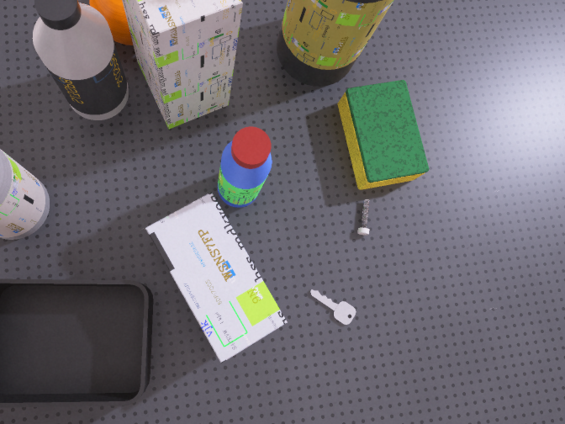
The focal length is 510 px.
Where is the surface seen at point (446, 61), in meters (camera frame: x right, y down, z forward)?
(0.185, -0.169, 0.588)

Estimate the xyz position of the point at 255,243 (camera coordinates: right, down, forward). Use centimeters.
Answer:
(-2.8, 3.2, 51.6)

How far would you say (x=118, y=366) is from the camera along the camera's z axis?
471mm

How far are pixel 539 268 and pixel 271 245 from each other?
0.288 meters

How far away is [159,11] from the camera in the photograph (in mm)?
346

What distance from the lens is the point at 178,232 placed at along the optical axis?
0.427m

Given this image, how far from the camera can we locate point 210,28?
370 millimetres

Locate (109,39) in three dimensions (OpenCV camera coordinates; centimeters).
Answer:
(-14.2, -14.1, 41.6)

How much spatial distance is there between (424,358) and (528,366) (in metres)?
0.111

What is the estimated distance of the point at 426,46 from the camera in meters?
0.588

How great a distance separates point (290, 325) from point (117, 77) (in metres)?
0.286

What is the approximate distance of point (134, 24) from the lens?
0.412 metres

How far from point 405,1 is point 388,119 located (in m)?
0.168

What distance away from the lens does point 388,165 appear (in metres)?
0.513

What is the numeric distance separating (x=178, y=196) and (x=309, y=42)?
0.640ft

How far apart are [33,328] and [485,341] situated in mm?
444

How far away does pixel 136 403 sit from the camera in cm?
47.1

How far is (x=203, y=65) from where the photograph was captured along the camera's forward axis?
1.380ft
